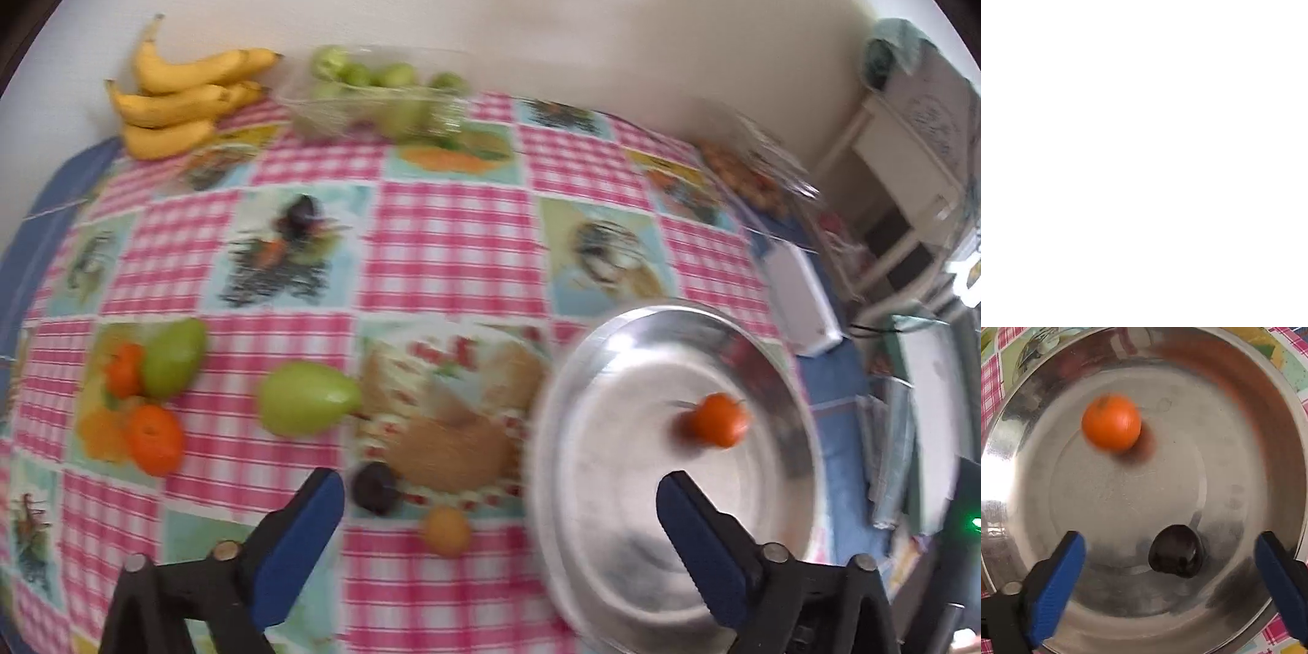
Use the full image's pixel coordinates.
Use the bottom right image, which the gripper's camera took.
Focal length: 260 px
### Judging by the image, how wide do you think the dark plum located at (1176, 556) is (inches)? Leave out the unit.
1.2

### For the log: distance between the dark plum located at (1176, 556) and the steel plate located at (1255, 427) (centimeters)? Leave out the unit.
8.9

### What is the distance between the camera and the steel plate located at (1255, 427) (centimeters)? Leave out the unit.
15.4

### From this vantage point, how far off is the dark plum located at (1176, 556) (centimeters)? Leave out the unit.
13.0

